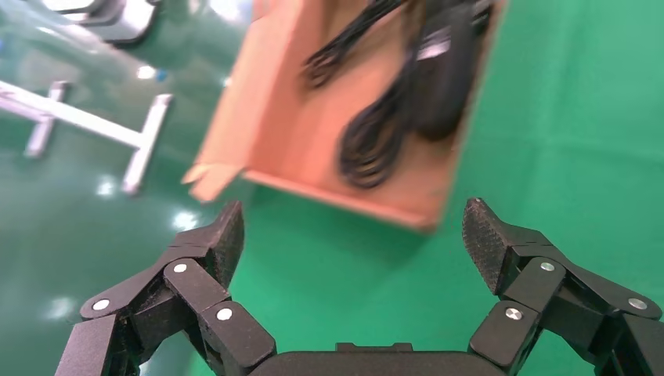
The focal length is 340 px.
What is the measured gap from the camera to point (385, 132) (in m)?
0.308

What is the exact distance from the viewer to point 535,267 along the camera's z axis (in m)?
0.102

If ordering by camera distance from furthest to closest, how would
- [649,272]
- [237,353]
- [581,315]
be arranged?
[649,272] → [581,315] → [237,353]

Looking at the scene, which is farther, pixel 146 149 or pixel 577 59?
pixel 146 149

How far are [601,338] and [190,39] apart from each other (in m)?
1.592

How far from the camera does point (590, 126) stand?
0.797ft

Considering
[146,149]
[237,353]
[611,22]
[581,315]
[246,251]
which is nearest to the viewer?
[237,353]

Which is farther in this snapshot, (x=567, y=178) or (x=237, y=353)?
(x=567, y=178)

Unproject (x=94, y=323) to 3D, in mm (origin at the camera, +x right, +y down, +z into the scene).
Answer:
(-59, 33, 84)

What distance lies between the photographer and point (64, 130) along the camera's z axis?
1.609m

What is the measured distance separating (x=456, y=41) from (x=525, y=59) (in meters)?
0.061

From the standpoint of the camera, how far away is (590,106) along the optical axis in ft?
0.807

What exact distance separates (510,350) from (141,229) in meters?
1.452

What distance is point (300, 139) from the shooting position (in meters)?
0.359

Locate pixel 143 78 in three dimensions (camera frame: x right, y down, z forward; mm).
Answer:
(-809, -486, 1447)

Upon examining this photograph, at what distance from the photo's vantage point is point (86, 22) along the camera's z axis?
4.318 ft

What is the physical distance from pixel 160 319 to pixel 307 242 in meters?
0.232

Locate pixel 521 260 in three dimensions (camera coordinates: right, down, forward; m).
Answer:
(0.062, 0.022, 0.111)

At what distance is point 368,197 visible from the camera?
308 millimetres

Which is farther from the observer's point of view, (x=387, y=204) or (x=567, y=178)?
(x=387, y=204)

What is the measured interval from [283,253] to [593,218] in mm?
256

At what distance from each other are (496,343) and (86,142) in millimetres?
1866

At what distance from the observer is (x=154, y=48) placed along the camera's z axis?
4.782 feet
